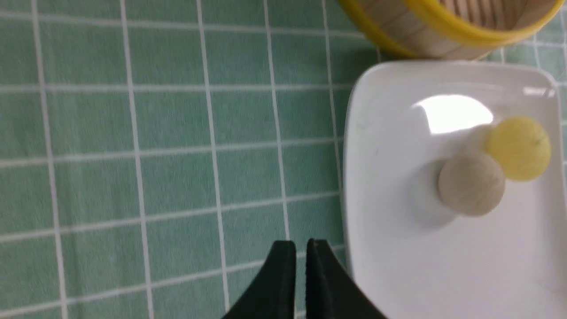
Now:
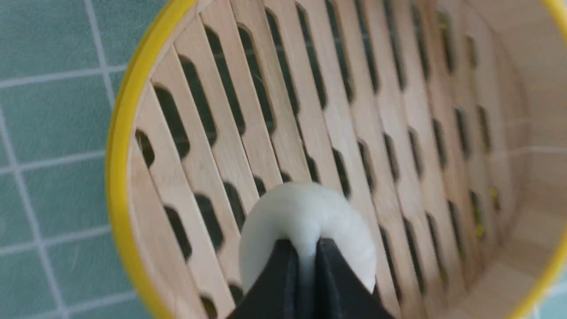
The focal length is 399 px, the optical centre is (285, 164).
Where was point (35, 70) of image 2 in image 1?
out of view
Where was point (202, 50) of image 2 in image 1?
out of view
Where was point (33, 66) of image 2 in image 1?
out of view
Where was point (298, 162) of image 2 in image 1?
out of view
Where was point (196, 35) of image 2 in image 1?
out of view
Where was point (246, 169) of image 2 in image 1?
out of view
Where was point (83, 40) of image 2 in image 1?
out of view
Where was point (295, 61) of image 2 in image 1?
out of view
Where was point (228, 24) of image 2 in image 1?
out of view
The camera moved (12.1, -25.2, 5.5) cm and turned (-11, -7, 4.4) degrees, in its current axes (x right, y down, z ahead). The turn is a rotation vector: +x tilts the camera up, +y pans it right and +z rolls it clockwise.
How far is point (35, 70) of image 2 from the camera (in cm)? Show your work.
Same point in image 1: out of view, so can't triangulate
Estimated depth ≈ 20.0 cm
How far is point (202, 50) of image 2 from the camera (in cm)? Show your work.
Same point in image 1: out of view, so can't triangulate
Estimated depth ≈ 19.6 cm
